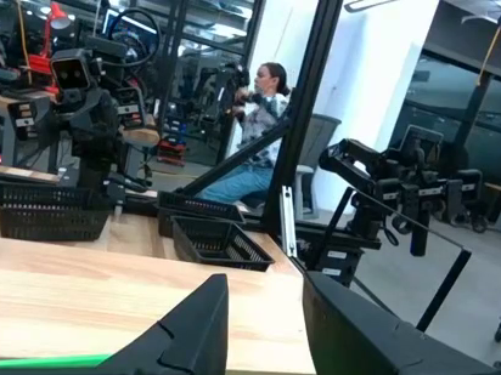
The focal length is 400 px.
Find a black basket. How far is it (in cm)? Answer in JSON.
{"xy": [213, 243], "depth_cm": 67.5}
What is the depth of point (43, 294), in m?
0.362
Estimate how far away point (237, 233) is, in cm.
66.5
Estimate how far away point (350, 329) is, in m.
0.073
